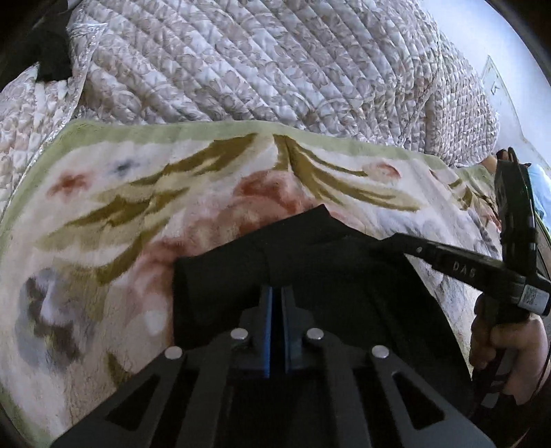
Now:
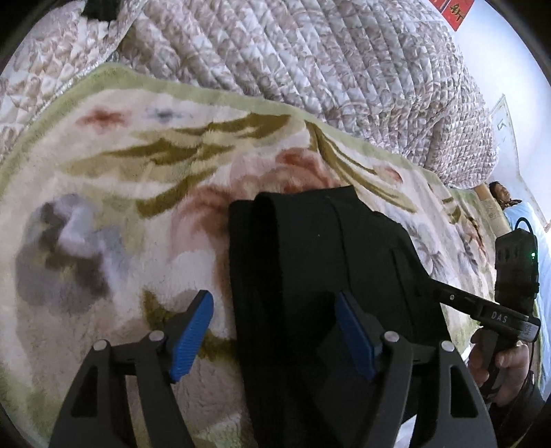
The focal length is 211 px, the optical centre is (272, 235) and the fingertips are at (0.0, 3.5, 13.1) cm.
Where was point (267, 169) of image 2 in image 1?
[223, 207]
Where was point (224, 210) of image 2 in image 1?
[172, 267]
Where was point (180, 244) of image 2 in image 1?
[134, 306]
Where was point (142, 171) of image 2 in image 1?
[99, 236]
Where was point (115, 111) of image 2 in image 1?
[79, 174]
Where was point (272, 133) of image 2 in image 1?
[234, 159]
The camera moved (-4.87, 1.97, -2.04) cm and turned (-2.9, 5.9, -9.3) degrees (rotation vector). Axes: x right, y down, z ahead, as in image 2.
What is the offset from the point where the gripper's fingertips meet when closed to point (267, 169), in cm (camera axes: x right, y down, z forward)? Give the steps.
In image 1: (223, 207)
Lens distortion: small
Without the rotation = (223, 207) rotated by (2.9, -5.9, 9.3) degrees = (205, 185)
Parallax in x = 205 − 267 = -62 px
Pixels from centre = 205 − 272 = -67 px
Depth = (focal length × move right − pixels from centre × move ahead) ÷ parallax = (211 × (-4.87) − (-67) × (-2.04)) ÷ (-62) = (-1027.57 − 136.68) ÷ (-62) = -1164.25 ÷ (-62) = 18.8 cm
Right of the camera ≈ -0.4 cm
Down from the camera ≈ -6.1 cm
Offset = (right, down, depth) − fingertips = (-0.4, -6.1, 18.8) − (0.0, 3.5, 13.1) = (-0.4, -9.6, 5.7) cm
Is that point where the fingertips would close? no
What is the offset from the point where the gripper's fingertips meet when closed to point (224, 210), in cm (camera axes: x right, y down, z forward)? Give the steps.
In image 1: (172, 267)
Lens distortion: too large to triangulate
Depth ≈ 14.8 cm
Right of the camera = (x − centre x) × depth ÷ focal length = (224 − 272) × 14.8 ÷ 211 = -3.4 cm
Down from the camera = (y − centre y) × depth ÷ focal length = (210 − 235) × 14.8 ÷ 211 = -1.8 cm
Offset = (right, down, depth) − fingertips = (-3.4, -1.8, 14.8) − (0.0, 3.5, 13.1) = (-3.4, -5.3, 1.7) cm
Is that point where the fingertips would close? no
